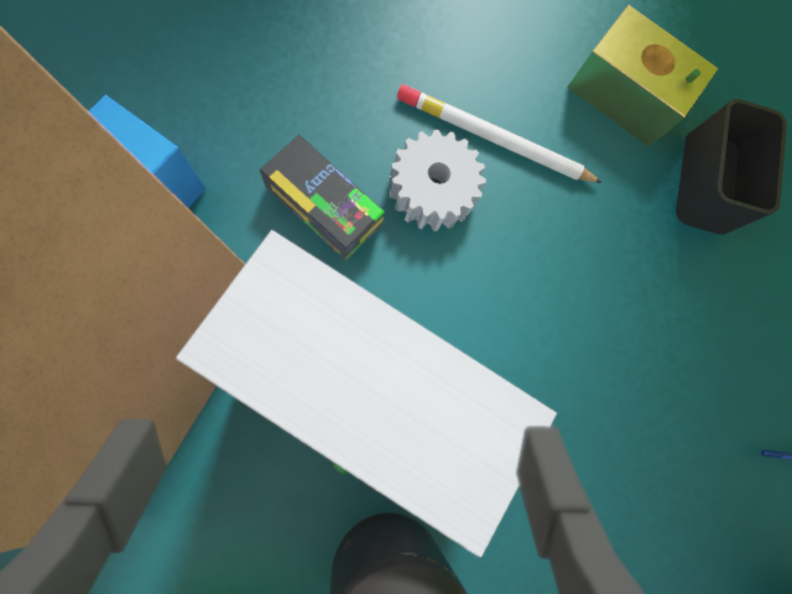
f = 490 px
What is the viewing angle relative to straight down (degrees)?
about 13 deg
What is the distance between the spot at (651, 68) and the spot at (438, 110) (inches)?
about 5.1 inches
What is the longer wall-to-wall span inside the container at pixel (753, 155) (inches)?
about 2.4 inches
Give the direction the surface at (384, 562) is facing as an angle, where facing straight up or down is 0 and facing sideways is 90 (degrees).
about 89 deg
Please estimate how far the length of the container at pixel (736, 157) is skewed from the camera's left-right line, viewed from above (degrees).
about 75 deg
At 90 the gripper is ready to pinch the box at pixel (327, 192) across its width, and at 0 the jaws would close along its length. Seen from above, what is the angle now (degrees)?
about 41 deg
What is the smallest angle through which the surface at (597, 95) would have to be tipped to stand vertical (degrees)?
about 0 deg
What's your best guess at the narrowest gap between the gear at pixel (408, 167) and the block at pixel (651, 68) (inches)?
about 3.5 inches
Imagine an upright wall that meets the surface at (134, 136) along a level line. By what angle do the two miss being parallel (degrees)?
about 90 deg
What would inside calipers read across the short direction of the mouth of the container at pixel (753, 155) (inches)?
about 1.3 inches
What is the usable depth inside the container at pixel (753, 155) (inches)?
about 1.3 inches
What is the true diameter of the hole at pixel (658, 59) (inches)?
about 0.8 inches
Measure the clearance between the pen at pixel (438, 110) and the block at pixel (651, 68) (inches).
about 1.7 inches
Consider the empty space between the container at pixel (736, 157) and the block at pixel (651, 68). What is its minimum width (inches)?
about 0.6 inches
